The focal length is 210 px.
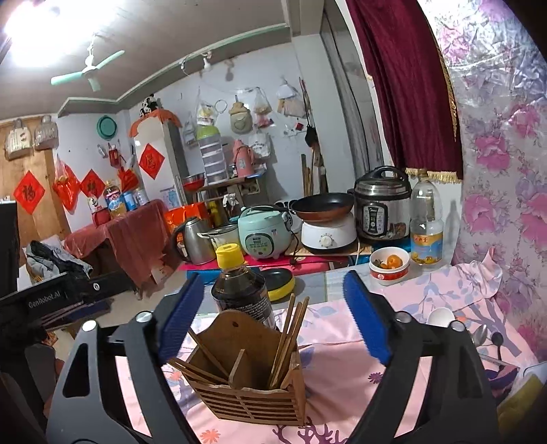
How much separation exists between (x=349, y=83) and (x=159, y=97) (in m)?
2.347

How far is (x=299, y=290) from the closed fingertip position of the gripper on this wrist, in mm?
509

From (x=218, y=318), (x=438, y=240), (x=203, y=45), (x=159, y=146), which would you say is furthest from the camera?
(x=159, y=146)

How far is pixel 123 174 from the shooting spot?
2.257 meters

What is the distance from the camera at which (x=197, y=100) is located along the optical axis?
2139 mm

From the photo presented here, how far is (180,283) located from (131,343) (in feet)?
6.295

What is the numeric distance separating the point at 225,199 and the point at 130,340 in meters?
1.962

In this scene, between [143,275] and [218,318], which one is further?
[143,275]

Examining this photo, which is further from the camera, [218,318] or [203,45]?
[203,45]

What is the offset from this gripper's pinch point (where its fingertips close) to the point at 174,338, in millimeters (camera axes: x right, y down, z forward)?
(-51, 23, -46)

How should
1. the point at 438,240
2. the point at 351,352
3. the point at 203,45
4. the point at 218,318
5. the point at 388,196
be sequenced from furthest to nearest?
the point at 203,45 → the point at 388,196 → the point at 438,240 → the point at 351,352 → the point at 218,318

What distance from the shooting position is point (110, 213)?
135.6 cm

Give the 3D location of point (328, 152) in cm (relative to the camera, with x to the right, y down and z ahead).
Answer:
(54.4, -65.9, 199.8)

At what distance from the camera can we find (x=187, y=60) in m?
1.634

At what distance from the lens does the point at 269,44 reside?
1765mm

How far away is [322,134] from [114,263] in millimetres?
2459

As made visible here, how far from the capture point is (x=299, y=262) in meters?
0.806

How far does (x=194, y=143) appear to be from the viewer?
2310mm

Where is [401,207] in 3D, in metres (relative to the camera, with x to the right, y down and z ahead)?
(0.467, -0.040, 0.666)

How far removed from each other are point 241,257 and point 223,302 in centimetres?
6.2

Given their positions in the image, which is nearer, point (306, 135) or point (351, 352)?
point (351, 352)

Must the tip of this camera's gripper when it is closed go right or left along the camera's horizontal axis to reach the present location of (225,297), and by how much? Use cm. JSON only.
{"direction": "left", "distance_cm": 6.2}

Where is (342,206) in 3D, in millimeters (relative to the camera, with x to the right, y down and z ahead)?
(249, -41, 743)

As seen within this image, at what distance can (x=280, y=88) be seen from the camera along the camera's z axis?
1967 mm

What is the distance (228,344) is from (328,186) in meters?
2.039

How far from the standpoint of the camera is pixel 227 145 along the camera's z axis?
2.270m

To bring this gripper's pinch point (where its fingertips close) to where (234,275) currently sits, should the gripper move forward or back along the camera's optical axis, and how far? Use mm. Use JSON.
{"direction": "forward", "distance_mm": 124}
